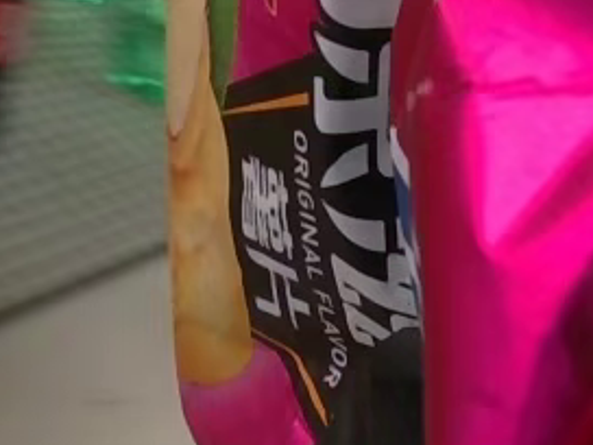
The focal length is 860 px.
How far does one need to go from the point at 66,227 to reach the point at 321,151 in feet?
1.047

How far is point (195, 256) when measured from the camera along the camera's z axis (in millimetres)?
143

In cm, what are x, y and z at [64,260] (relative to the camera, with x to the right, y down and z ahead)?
(-10.2, 1.7, 38.6)

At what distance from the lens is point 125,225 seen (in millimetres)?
421

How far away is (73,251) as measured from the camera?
39.3 cm

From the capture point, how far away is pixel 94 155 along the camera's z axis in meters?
0.453

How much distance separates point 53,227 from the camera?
1.309 feet

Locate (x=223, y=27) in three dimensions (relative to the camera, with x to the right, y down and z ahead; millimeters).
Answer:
(-10, -27, 123)

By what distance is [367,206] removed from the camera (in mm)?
99

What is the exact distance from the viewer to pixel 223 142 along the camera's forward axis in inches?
5.04

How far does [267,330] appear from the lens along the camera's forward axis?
124 millimetres

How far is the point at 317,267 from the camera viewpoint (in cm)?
10.9

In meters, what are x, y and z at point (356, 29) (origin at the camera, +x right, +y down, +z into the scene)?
(0.007, -0.021, 0.094)
